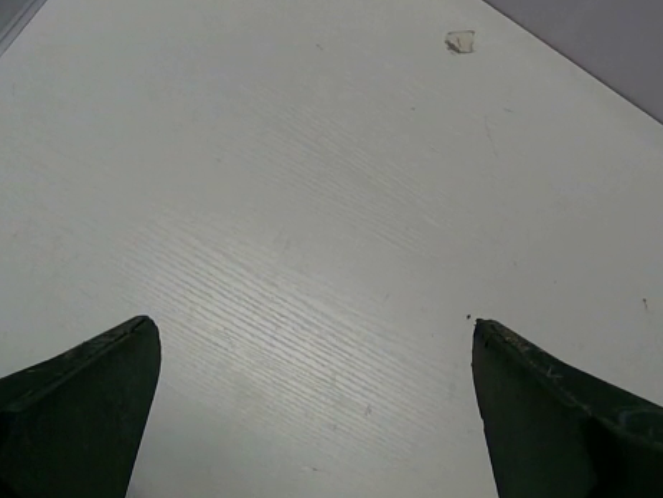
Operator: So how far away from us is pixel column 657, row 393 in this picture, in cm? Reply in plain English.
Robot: Pixel column 657, row 393 has a depth from the camera of 44.4 centimeters.
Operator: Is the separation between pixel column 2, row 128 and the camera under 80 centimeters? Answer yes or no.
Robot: Yes.
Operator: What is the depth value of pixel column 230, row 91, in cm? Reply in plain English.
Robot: Along the camera's viewing axis, pixel column 230, row 91 is 40.2 centimeters out.
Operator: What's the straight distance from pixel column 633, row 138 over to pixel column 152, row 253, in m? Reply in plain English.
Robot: As the crow flies, pixel column 633, row 138 to pixel column 152, row 253 is 0.419 meters.
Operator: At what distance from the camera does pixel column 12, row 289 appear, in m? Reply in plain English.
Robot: Looking through the camera, pixel column 12, row 289 is about 0.333 meters away.
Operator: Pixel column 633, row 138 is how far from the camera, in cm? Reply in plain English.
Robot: From the viewpoint of this photo, pixel column 633, row 138 is 49.9 centimeters away.
